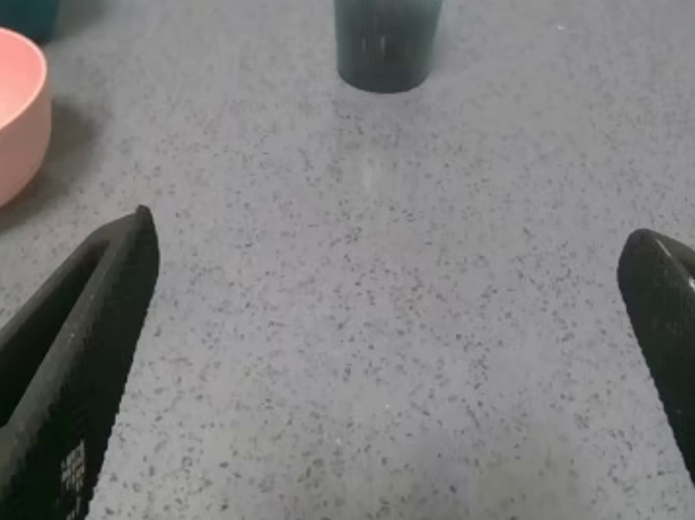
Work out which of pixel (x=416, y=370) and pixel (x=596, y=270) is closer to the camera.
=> pixel (x=416, y=370)
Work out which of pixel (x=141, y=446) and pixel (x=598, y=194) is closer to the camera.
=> pixel (x=141, y=446)
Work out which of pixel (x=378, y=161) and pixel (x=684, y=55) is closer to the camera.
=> pixel (x=378, y=161)
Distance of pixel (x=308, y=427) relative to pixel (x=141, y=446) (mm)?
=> 74
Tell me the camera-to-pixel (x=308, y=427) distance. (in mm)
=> 286
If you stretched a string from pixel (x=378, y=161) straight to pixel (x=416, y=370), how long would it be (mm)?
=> 164
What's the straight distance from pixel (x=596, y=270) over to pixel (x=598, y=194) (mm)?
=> 68
